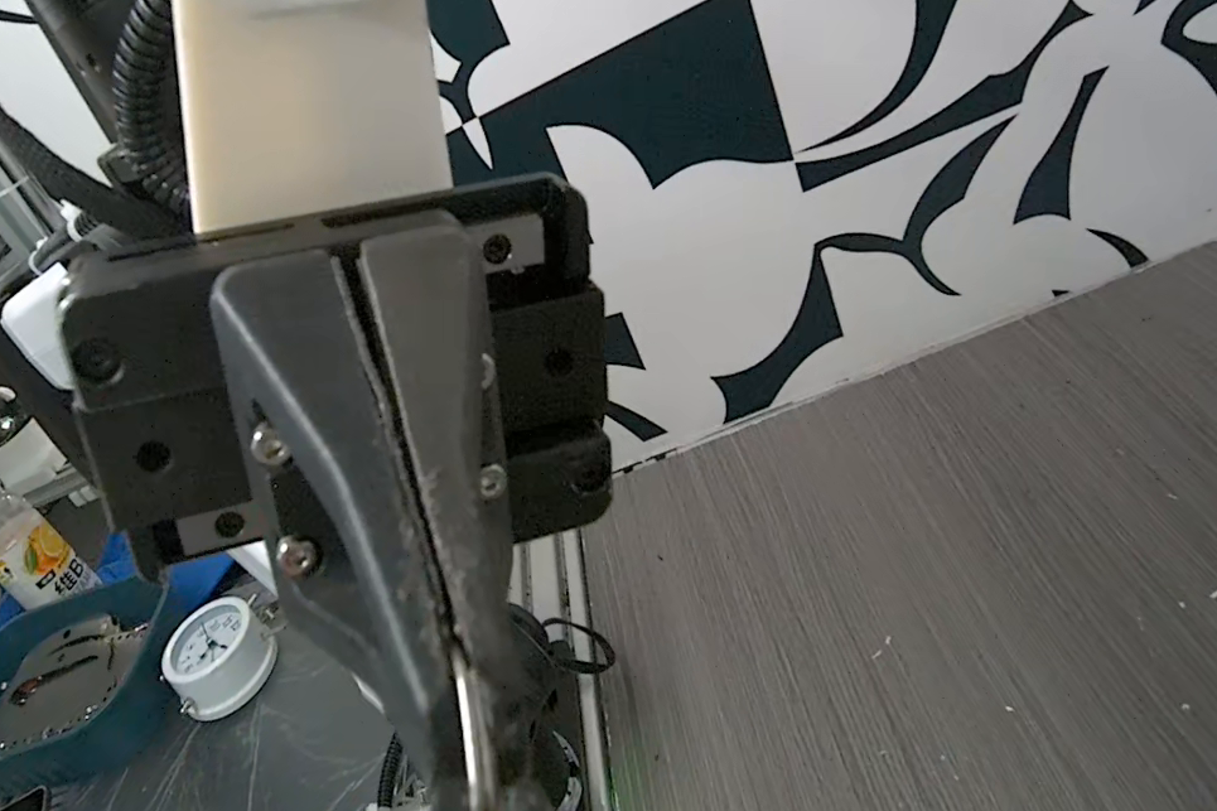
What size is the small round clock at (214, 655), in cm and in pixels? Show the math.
True size ≈ 9.1 cm
Edges: (185, 618), (249, 699)
Size in the image = √((249 − 185)² + (699 − 618)²) = 103 px
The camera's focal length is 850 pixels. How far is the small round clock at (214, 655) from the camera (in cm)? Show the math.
Distance from the camera = focal length × true size ÷ size in the image = 850 × 9.1 ÷ 103 = 75.1 cm
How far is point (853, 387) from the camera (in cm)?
65.9
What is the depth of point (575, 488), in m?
0.177
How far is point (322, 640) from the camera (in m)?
0.145
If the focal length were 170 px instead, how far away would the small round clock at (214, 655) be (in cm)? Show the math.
Distance from the camera = focal length × true size ÷ size in the image = 170 × 9.1 ÷ 103 = 15.0 cm
